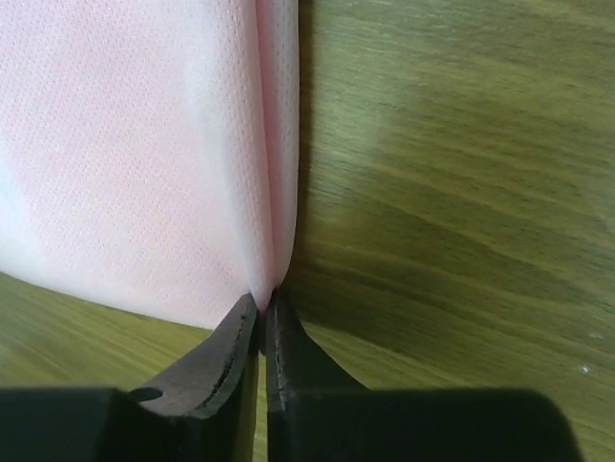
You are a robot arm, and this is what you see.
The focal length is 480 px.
Query: How far from the camera would you say the shirt @ (110,128) is? [inches] Leave out the unit.
Result: 5.2
Query: How much distance separates the camera from pixel (377,415)? [inches] Leave out the unit.
Result: 1.3
Query: Pixel (300,261): less than 2 in from camera?
Result: no
Query: Pixel (128,454) closer than pixel (582,264)?
Result: yes
Query: How far is the shirt @ (110,128) located from pixel (377,415)? [inches] Leave out the unit.
Result: 4.8
Query: Report the depth value at pixel (601,359). [inches] Leave out the unit.
Result: 4.4
Query: In this picture, how far from the camera is pixel (289,145)? [inches] Leave out the unit.
Result: 4.5
